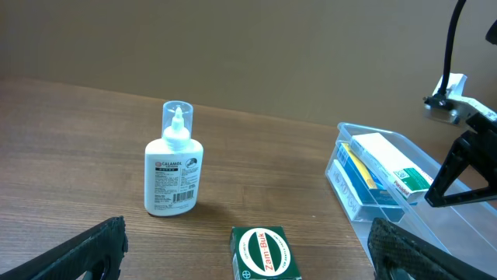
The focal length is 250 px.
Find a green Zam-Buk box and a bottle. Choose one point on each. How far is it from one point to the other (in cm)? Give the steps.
Green Zam-Buk box: at (262, 256), depth ≈ 26.0 cm
Bottle: at (173, 152), depth ≈ 26.3 cm
Difference in the image plane ≈ 14.2 cm
Depth difference = 26.3 - 26.0 = 0.3 cm
Total distance = √(difference in the image plane² + depth difference²) = √(14.2² + 0.3²) = 14.2 cm
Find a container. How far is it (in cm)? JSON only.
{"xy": [458, 228], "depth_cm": 33.4}
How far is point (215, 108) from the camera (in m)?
0.615
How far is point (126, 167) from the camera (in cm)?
36.9
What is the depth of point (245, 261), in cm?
25.1
